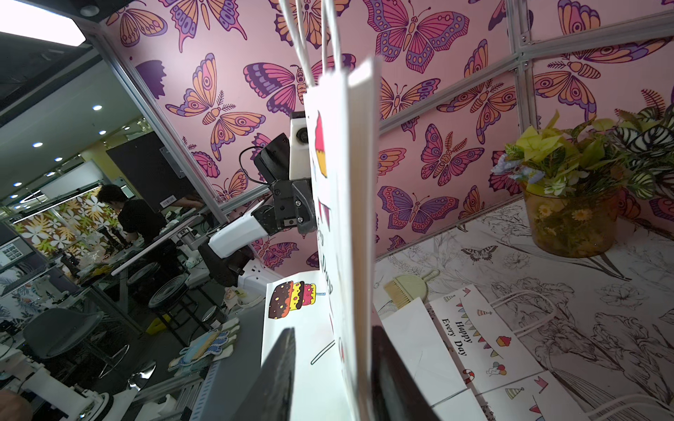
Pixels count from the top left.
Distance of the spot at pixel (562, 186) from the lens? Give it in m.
Maybe 0.509 metres.

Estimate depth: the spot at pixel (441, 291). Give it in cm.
Estimated at 63.5 centimetres.

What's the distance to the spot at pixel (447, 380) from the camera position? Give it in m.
Roughly 0.449 metres.

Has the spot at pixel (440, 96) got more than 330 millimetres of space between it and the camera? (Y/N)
Y

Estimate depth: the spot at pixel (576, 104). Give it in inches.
Maybe 23.5 inches.

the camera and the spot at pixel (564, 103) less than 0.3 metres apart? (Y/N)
N

